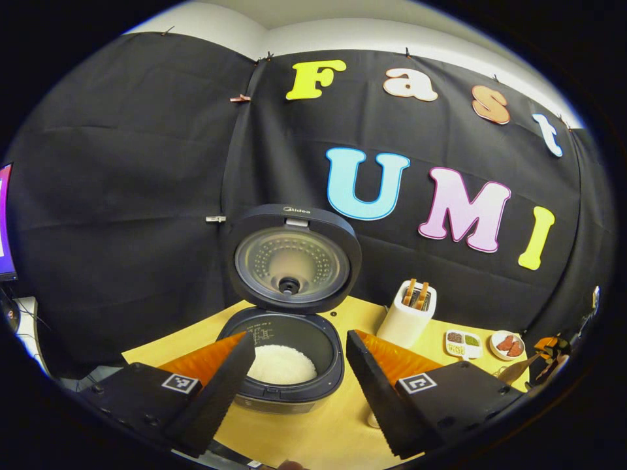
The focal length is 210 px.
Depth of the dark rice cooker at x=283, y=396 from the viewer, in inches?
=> Roughly 8 inches
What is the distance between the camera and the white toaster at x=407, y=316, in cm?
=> Roughly 48 centimeters
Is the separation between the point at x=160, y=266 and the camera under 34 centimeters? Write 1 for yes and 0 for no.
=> 0
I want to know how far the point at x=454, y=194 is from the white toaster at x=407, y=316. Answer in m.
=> Roughly 0.53 meters
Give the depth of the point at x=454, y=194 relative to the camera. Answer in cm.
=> Roughly 65 centimeters
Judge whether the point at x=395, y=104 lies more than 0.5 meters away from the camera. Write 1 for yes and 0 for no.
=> 1
